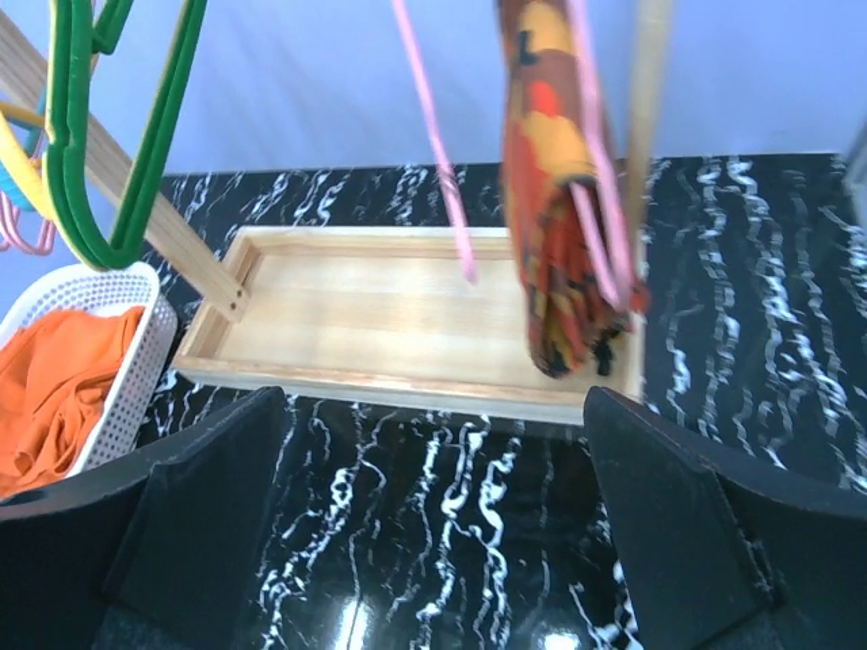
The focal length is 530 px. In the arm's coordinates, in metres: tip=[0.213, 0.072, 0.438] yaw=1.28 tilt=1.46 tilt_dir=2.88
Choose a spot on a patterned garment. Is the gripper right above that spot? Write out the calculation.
Patterned garment: at (546, 156)
Going straight down, the gripper lands at: (536, 594)
Gap right in the image ≈ 0.049 m
Gap up in the image ≈ 0.189 m
Image right, in the arm's axes = (cos(yaw), sin(yaw)) = (cos(1.28), sin(1.28)) = (0.287, 0.958)
Image up, in the arm's axes = (-sin(yaw), cos(yaw)) = (-0.958, 0.287)
Move = gap right * image right + gap up * image up = 0.049 * (0.287, 0.958) + 0.189 * (-0.958, 0.287) = (-0.167, 0.101) m
Goal = tip + move = (0.213, 0.072) + (-0.167, 0.101) = (0.046, 0.173) m
Distance to move = sqrt((-0.167)^2 + 0.101^2) = 0.195 m
Lined up (within 0.02 m)? 0.195 >= 0.02, so no
